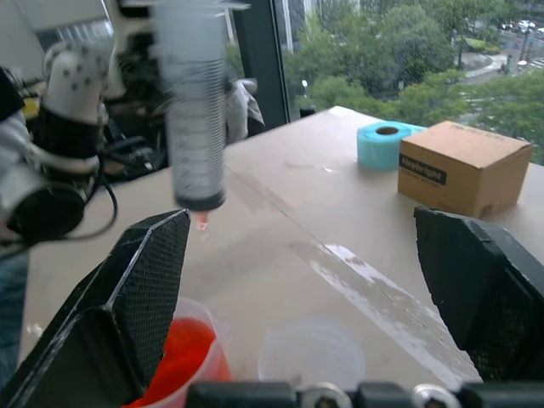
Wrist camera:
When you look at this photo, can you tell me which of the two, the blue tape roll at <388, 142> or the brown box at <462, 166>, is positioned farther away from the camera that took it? blue tape roll
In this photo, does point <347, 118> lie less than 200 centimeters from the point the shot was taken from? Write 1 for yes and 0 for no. 1
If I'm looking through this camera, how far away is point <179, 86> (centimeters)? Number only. 24.3
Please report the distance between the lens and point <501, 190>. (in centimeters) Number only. 41.9
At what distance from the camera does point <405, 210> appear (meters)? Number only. 0.468
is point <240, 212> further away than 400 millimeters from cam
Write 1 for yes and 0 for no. 1
